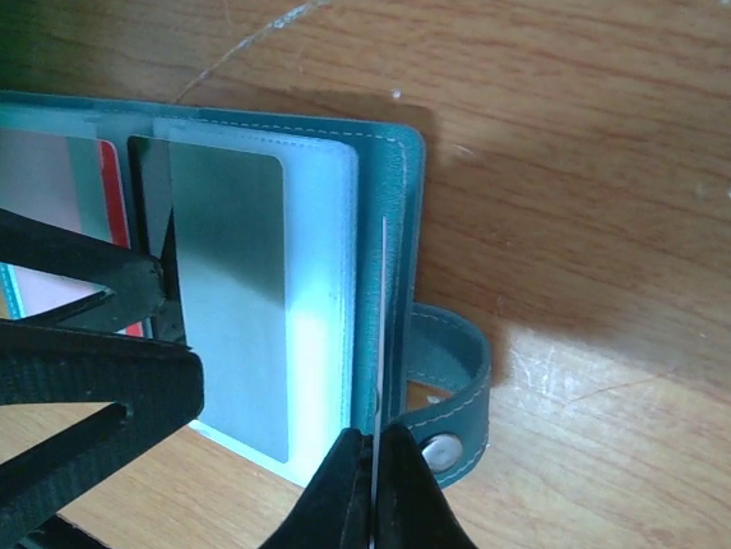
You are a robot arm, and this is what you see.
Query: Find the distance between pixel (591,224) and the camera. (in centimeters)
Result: The camera is separated from pixel (591,224) by 10.0cm.
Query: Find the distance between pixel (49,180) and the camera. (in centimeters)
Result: The camera is separated from pixel (49,180) by 14.7cm.
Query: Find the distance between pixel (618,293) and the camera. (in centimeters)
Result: The camera is separated from pixel (618,293) by 10.2cm.
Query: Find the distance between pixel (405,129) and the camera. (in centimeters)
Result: The camera is separated from pixel (405,129) by 10.5cm.
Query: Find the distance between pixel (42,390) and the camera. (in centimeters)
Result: The camera is separated from pixel (42,390) by 8.1cm.
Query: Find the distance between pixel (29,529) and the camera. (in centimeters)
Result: The camera is separated from pixel (29,529) by 8.8cm.
